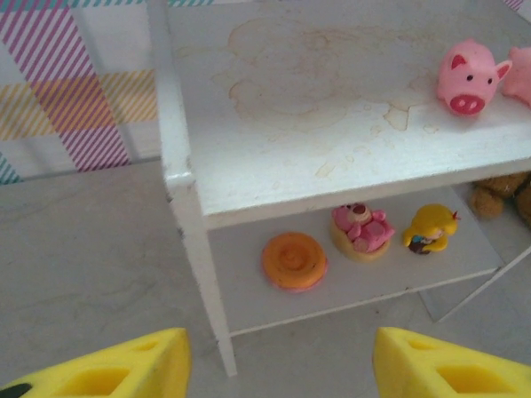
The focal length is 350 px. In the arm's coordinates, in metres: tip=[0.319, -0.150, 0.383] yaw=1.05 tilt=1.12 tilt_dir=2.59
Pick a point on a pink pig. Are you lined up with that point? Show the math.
Pink pig: at (471, 75)
Going straight down, the gripper lands: below the image
Gap right in the image ≈ 0.105 m
Gap up in the image ≈ 0.147 m
Image right, in the arm's axes = (cos(yaw), sin(yaw)) = (cos(1.05), sin(1.05)) = (0.498, 0.867)
Image up, in the arm's axes = (-sin(yaw), cos(yaw)) = (-0.867, 0.498)
Move = gap right × image right + gap up × image up = 0.105 × (0.498, 0.867) + 0.147 × (-0.867, 0.498) = (-0.075, 0.164) m
Target = tip + move = (0.319, -0.150) + (-0.075, 0.164) = (0.244, 0.014) m
Length of the move = √((-0.075)² + 0.164²) = 0.180 m
Lined up (within 0.02 m)? 0.180 ≥ 0.02, so no
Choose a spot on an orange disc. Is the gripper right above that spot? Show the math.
Orange disc: at (295, 262)
Going straight down, the gripper lands: below the image
Gap right in the image ≈ 0.028 m
Gap up in the image ≈ 0.132 m
Image right, in the arm's axes = (cos(yaw), sin(yaw)) = (cos(1.05), sin(1.05)) = (0.498, 0.867)
Image up, in the arm's axes = (-sin(yaw), cos(yaw)) = (-0.867, 0.498)
Move = gap right × image right + gap up × image up = 0.028 × (0.498, 0.867) + 0.132 × (-0.867, 0.498) = (-0.101, 0.090) m
Target = tip + move = (0.319, -0.150) + (-0.101, 0.090) = (0.218, -0.060) m
Length of the move = √((-0.101)² + 0.090²) = 0.135 m
Lined up (within 0.02 m)? 0.135 ≥ 0.02, so no
